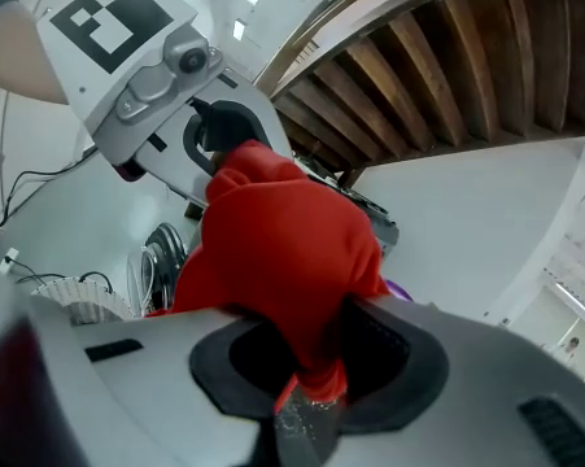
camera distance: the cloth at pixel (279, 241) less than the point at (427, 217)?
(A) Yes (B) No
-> (A) Yes
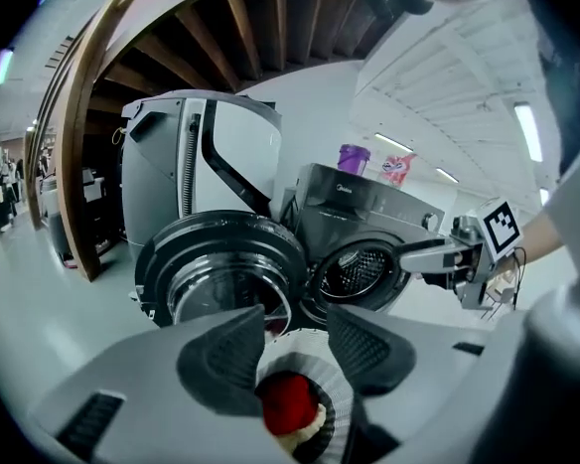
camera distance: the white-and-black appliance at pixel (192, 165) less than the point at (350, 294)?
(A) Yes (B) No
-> (A) Yes
